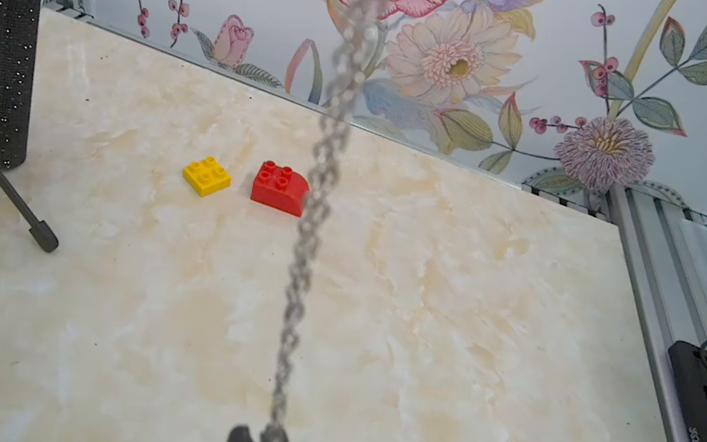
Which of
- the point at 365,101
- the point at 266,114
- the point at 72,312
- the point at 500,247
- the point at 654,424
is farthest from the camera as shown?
the point at 365,101

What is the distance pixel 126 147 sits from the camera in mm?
435

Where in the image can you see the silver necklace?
(333,126)

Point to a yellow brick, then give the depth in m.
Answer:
[206,174], 0.422 m

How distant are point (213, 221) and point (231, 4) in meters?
0.33

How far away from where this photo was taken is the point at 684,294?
1.694ft

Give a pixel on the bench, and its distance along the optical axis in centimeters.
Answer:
(440,356), 38.4 centimeters

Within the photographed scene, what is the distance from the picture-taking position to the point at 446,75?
59.7 centimetres

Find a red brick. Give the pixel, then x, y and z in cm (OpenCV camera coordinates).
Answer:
[277, 187], at (-6.8, -2.8, 42.7)

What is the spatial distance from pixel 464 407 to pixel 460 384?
16mm

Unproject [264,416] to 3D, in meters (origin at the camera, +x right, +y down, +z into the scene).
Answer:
(-0.057, 0.110, 0.311)

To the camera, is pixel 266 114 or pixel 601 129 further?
pixel 601 129

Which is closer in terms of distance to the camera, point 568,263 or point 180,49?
point 568,263

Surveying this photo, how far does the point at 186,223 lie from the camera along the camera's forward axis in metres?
0.39

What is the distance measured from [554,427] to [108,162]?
38.9 cm

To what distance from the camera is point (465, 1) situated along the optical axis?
0.55 m

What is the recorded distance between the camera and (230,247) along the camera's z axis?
392mm

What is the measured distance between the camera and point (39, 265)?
325 millimetres

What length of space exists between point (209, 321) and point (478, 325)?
0.20 meters

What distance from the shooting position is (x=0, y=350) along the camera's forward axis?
27.9 centimetres

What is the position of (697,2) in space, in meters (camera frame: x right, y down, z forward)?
(0.307, -0.190, 0.510)
